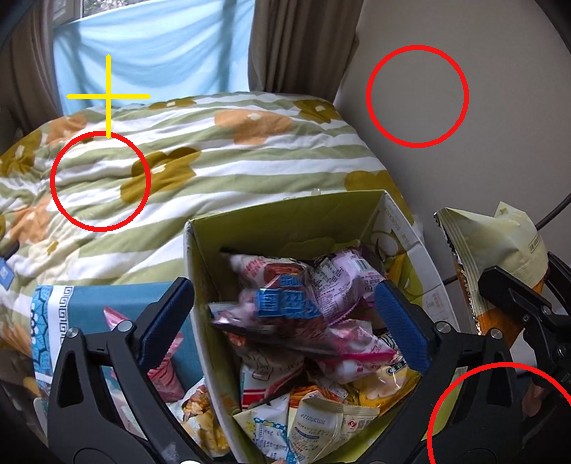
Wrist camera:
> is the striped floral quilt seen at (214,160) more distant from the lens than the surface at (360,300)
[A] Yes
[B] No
[A]
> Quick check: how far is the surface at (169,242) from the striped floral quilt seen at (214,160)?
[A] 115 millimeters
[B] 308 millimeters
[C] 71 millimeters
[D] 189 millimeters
[B]
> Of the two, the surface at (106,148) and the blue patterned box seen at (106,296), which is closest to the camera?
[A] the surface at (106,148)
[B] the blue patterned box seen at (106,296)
[B]
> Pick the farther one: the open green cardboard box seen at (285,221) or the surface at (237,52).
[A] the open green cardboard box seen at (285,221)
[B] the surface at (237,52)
[B]
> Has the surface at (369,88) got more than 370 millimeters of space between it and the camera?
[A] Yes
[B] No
[A]
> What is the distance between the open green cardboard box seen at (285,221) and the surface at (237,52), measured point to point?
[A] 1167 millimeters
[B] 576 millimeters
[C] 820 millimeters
[A]
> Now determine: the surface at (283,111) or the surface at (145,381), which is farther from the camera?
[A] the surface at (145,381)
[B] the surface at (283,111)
[B]
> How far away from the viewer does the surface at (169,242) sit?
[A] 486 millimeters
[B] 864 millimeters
[A]
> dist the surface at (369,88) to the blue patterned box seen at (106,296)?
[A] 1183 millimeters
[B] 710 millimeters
[A]
